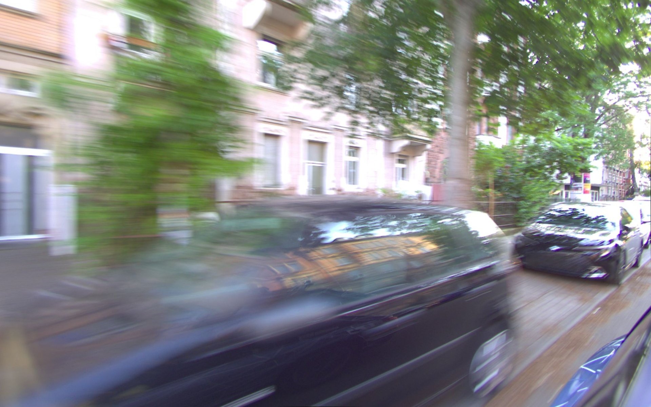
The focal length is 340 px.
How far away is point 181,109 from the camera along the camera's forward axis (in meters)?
4.50

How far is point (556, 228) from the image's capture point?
246 inches

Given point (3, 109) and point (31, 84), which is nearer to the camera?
point (31, 84)

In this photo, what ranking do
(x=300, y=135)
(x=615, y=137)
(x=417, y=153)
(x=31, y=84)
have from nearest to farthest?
(x=31, y=84) < (x=300, y=135) < (x=417, y=153) < (x=615, y=137)

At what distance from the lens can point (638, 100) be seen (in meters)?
25.5

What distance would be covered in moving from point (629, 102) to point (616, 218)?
2478cm

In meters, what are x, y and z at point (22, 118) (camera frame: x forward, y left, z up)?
(8.27, 7.33, 1.92)

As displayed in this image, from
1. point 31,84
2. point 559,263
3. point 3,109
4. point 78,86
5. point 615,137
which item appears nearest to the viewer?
point 31,84

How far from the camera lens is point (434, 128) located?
885 centimetres

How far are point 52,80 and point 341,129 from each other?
12.5 m

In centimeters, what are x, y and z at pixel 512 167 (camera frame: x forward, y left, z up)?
(1482, -843, 136)

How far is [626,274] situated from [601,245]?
60.8 inches

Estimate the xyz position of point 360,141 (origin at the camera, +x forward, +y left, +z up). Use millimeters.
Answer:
(15627, -1842, 2612)

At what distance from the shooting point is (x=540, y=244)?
6292mm

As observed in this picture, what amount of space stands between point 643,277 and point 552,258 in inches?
94.1

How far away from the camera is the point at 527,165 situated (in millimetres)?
15419

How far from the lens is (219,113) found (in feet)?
15.1

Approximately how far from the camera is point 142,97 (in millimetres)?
4027

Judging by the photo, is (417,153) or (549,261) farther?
(417,153)

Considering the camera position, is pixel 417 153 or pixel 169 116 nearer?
pixel 169 116

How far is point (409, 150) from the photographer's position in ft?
60.4

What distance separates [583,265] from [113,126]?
777 centimetres

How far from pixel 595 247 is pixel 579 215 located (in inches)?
101
